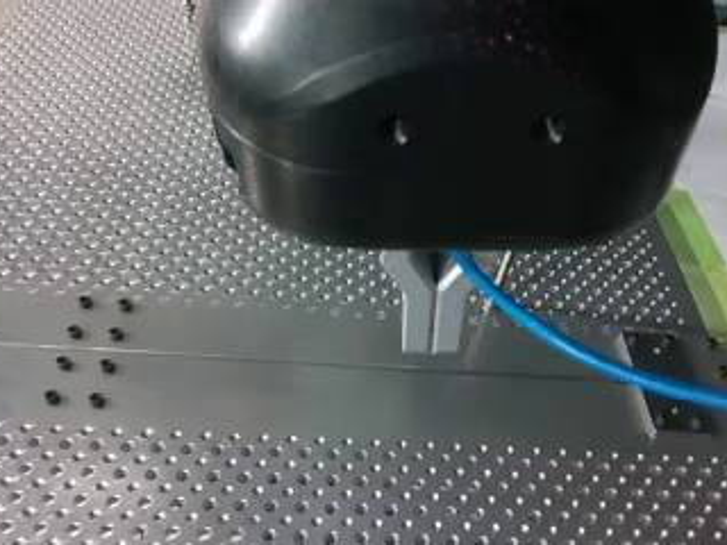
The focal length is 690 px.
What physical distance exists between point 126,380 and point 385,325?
0.674 ft

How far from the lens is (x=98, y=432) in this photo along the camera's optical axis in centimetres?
47.9

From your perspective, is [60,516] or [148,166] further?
[148,166]

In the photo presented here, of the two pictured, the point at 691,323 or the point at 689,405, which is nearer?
the point at 689,405

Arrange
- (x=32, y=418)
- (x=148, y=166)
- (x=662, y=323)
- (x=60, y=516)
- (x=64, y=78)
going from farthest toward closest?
(x=64, y=78) → (x=148, y=166) → (x=662, y=323) → (x=32, y=418) → (x=60, y=516)

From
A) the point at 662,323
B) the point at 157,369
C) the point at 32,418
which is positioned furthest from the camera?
the point at 662,323

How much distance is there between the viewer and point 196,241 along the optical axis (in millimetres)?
620

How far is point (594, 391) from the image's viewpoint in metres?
0.551

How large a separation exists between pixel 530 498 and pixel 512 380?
102 millimetres

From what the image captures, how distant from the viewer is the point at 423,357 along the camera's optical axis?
0.556m

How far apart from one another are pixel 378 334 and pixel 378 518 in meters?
0.158

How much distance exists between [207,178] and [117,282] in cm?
15.5

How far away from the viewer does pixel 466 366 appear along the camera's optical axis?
555 mm

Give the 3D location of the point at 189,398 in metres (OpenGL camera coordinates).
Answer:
(-0.127, -0.092, -0.506)

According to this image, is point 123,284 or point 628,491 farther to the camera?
point 123,284

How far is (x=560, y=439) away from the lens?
1.690ft

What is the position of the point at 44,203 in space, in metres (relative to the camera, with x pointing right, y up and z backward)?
(-0.286, 0.062, -0.632)

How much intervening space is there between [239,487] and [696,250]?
0.502 meters

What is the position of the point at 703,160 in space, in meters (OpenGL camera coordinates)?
(0.402, 0.133, -0.814)

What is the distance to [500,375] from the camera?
553mm

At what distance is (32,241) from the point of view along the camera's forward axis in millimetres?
597

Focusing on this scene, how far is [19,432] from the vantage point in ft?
1.552
